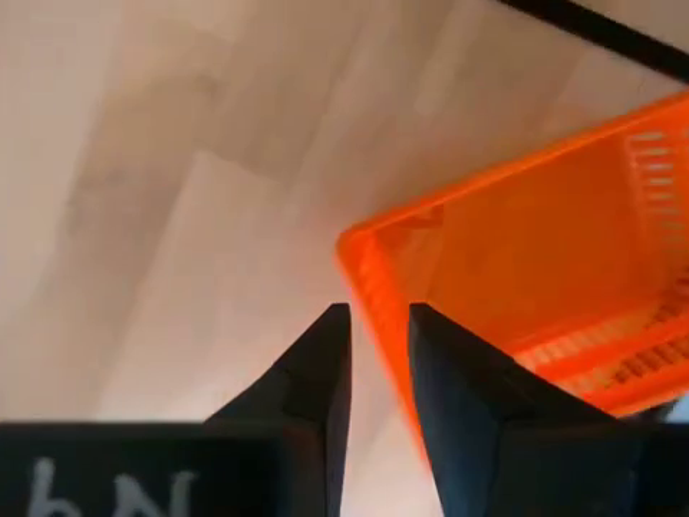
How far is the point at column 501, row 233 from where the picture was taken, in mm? about 234 mm
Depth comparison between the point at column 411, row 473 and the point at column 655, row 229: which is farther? the point at column 411, row 473
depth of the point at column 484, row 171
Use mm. about 223 mm
